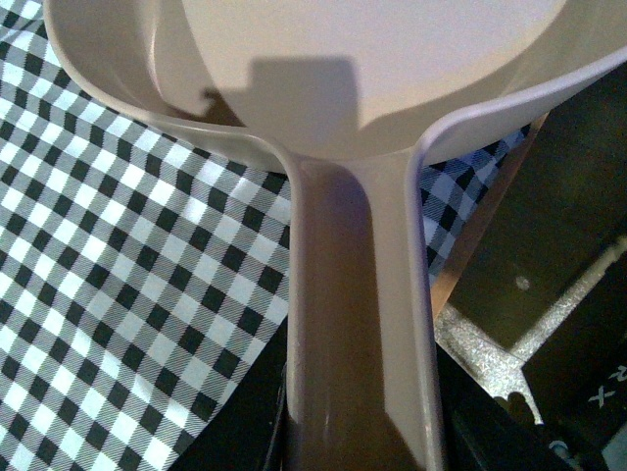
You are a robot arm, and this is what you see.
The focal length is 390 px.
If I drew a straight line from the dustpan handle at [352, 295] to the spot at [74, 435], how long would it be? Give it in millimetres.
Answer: 173 mm.
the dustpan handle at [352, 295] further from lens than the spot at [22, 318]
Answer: No.
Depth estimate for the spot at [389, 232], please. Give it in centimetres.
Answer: 9.1 cm.
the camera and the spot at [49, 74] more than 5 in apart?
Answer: Yes.
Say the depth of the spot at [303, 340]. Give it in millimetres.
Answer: 78 mm.
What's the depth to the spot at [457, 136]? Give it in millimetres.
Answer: 93 mm.
